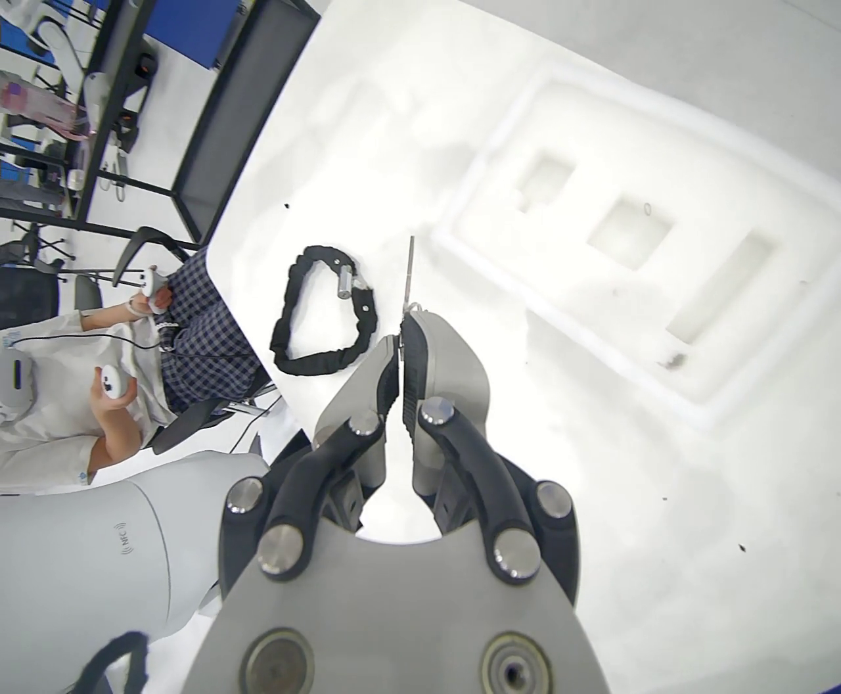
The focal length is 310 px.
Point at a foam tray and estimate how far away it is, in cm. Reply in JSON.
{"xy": [632, 244], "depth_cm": 26.5}
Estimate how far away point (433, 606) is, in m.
0.05
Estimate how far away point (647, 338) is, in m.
0.26
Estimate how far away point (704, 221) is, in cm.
23.6
